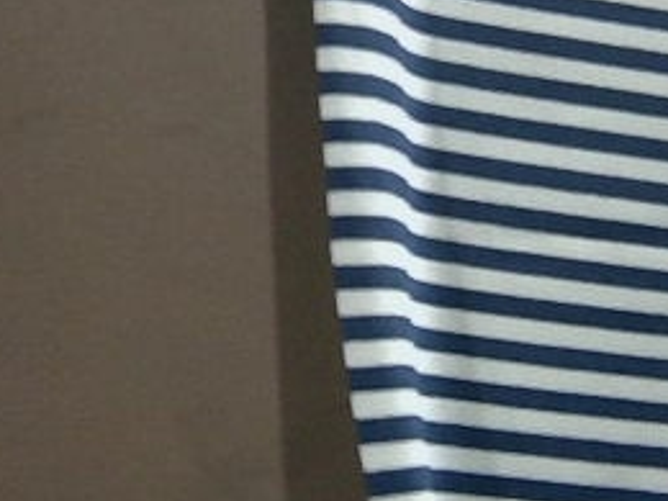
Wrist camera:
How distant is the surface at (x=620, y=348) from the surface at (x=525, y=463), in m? 0.023m.
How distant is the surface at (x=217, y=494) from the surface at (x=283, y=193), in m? 0.044m.
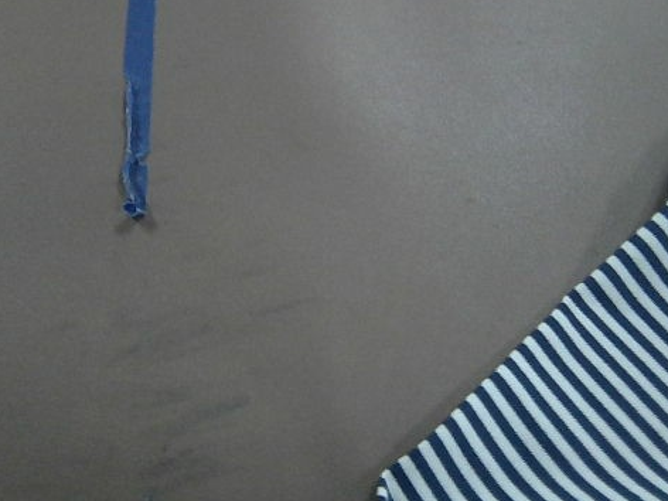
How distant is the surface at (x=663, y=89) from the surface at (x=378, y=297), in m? 0.134m.
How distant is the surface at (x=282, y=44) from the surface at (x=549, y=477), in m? 0.161m.
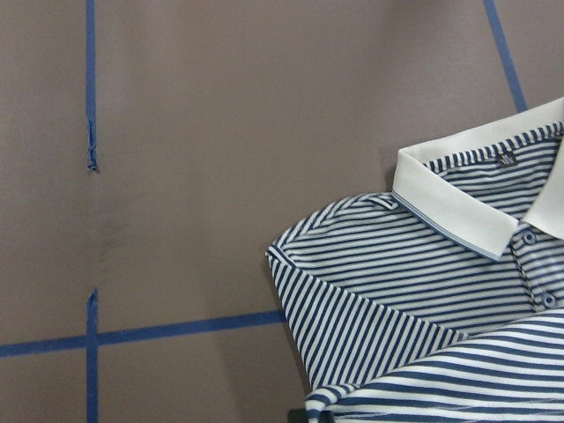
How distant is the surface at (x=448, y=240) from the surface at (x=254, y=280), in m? 0.166m.
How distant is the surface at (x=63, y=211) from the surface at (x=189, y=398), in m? 0.201m.
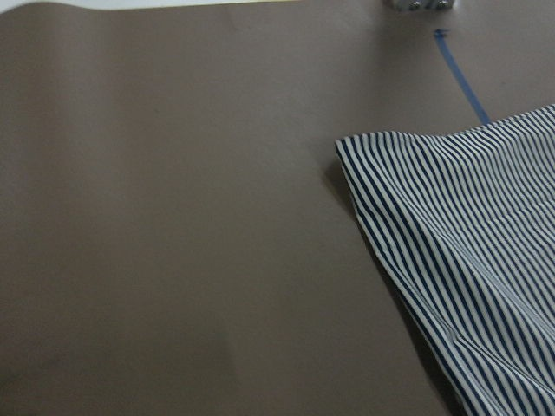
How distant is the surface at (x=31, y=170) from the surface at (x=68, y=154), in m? 0.024m.
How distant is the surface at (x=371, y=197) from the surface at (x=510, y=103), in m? 0.200m.
